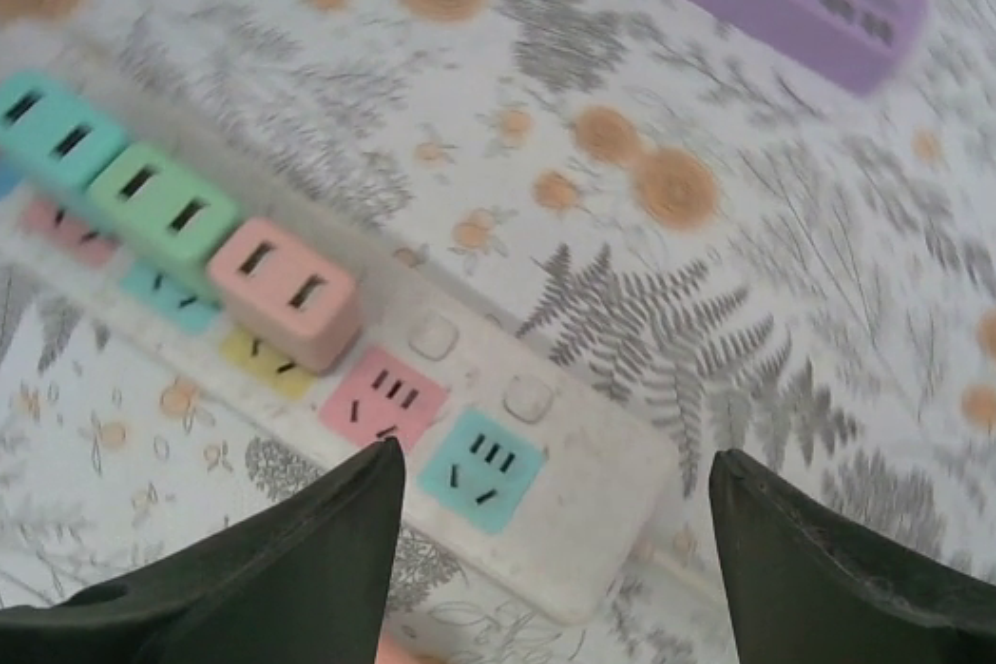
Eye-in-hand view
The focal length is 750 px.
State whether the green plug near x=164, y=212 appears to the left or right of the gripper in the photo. left
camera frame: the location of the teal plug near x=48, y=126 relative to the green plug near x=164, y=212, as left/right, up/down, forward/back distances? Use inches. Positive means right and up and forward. (-1.4, 1.0, 0.0)
